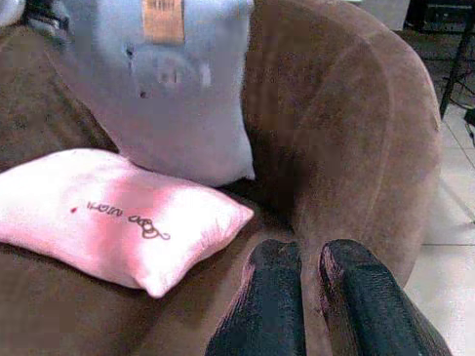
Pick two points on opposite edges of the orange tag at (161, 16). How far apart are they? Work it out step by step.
Physical span ≈ 4.1 cm
Endpoints: (142, 16), (182, 16)
Span in pixels = 182 − 142 = 40 px
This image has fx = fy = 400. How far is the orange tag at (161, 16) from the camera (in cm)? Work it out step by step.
Depth = focal length × physical span / span in pixels = 400 × 4.1 / 40 = 41.0 cm
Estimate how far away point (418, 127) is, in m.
0.520
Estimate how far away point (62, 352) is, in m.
0.530
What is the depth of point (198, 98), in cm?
48.3
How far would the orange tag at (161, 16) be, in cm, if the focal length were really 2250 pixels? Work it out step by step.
Depth = focal length × physical span / span in pixels = 2250 × 4.1 / 40 = 230.6 cm
